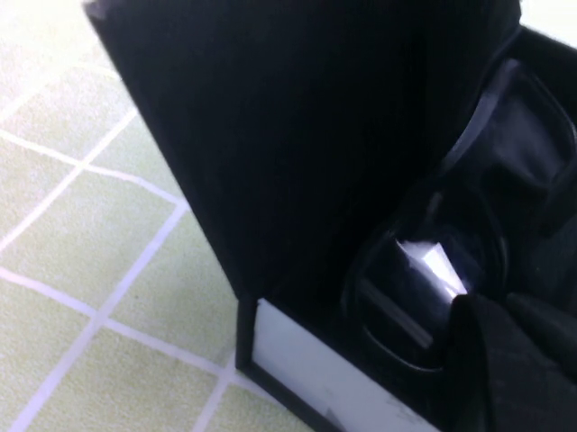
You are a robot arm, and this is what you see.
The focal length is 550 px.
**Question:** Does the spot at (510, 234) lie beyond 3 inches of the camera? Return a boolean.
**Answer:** True

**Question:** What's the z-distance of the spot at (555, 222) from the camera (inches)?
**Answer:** Around 6.5 inches

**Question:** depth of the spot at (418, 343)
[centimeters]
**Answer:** Around 14.4 centimeters

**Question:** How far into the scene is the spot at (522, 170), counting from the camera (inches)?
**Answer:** Around 6.9 inches

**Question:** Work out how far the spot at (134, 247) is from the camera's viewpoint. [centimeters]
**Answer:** Around 17.0 centimeters

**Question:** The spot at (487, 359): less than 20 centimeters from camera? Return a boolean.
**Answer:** True

